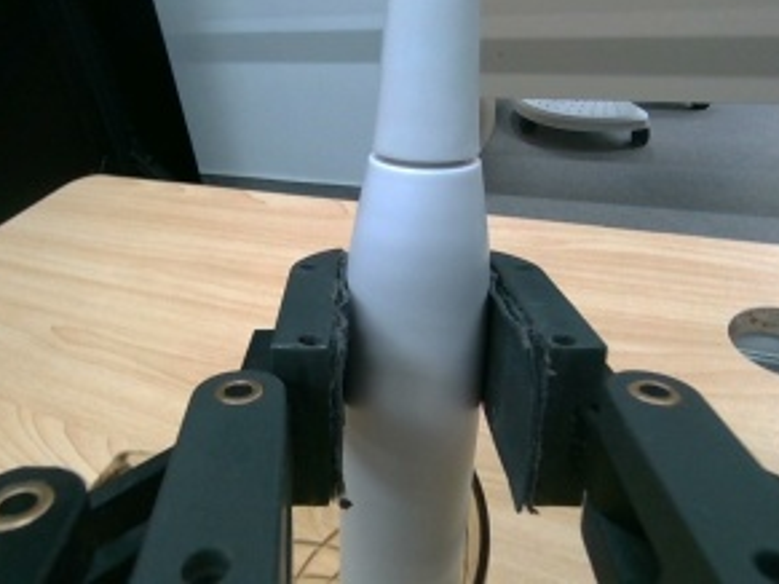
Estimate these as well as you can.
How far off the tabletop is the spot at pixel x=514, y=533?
~0.0 inches.
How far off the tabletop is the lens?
~8.2 inches.
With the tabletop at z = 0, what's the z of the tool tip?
~5.5 inches.
